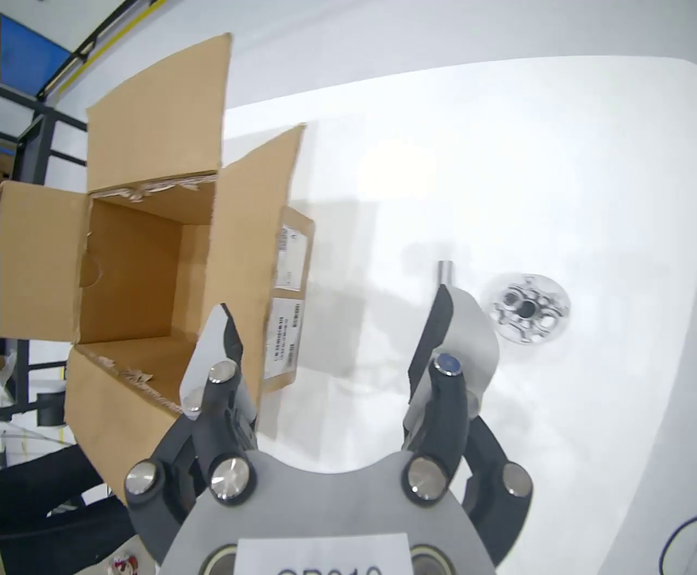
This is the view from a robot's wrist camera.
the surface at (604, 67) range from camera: 228 mm
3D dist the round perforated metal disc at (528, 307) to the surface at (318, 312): 237 mm
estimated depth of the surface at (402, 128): 318 mm
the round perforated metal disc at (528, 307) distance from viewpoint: 204 mm
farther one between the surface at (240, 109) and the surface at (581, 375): the surface at (240, 109)
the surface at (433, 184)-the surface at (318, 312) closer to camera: the surface at (433, 184)
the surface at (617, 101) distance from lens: 223 mm
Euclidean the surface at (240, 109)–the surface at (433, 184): 374 mm
